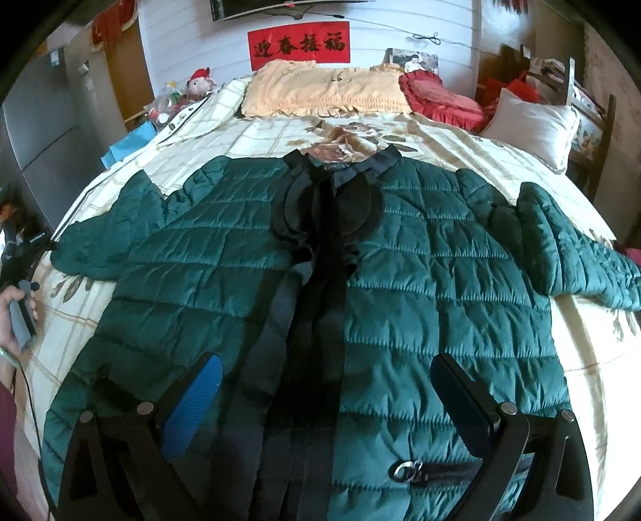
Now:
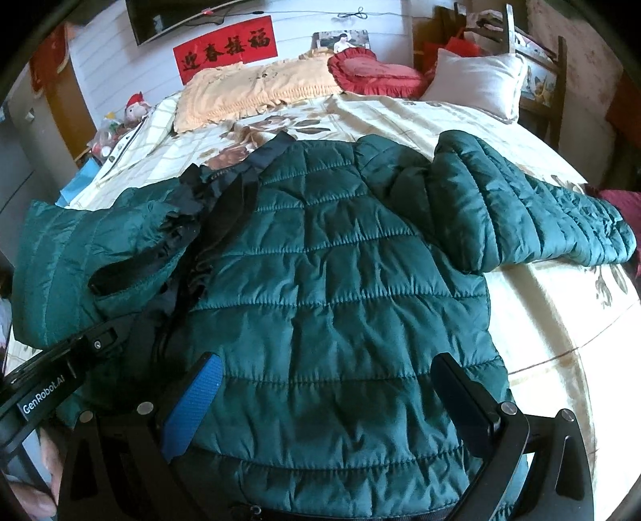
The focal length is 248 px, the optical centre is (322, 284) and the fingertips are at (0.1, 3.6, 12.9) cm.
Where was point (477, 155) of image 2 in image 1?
[551, 209]
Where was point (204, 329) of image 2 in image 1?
[363, 303]
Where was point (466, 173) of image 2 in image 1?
[546, 222]
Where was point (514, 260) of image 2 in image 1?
[570, 291]
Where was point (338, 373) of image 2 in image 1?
[474, 351]
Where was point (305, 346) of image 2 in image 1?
[451, 327]
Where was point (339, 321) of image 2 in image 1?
[470, 313]
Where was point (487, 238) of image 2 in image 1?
[557, 272]
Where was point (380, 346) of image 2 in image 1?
[498, 333]
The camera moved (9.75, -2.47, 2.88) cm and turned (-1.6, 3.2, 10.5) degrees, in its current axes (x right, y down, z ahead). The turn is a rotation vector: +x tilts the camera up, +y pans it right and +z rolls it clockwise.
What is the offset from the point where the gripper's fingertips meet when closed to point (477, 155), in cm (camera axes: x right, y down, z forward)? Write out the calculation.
Match in image 1: (551, 209)
Lens distortion: too large to triangulate
Depth by eye ~ 16.4 cm
Right of the camera ~ 13.6 cm
Down from the camera ~ -11.4 cm
Offset = (right, down, depth) - fingertips = (13.6, -11.4, 16.4) - (0.1, 3.6, 12.9) = (13.5, -15.0, 3.5) cm
Is that point where the fingertips would close? no
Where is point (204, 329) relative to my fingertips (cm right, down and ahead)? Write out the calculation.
Match in image 1: (363, 303)
Lens distortion: too large to triangulate
Depth by eye ~ 14.6 cm
Right of the camera ~ -7.7 cm
Down from the camera ~ 2.9 cm
Offset = (right, down, depth) - fingertips = (-7.7, 2.9, 14.6) - (0.1, 3.6, 12.9) = (-7.8, -0.7, 1.7) cm
Is that point where the fingertips would close? no
